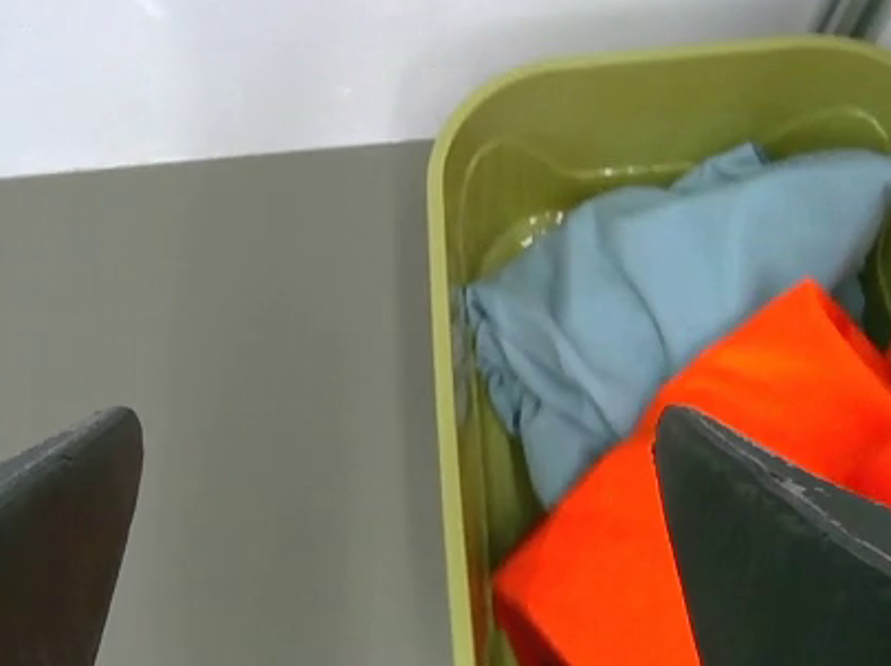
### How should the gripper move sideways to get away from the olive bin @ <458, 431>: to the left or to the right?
left

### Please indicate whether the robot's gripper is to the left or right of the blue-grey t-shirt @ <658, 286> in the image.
left

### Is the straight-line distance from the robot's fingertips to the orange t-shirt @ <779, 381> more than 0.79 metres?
nope

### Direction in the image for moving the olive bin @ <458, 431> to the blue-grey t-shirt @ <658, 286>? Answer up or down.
up

